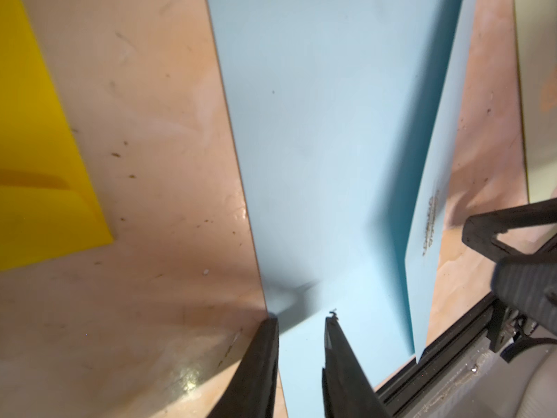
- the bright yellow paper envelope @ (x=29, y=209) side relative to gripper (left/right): Left.
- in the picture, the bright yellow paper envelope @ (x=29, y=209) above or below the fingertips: Above.
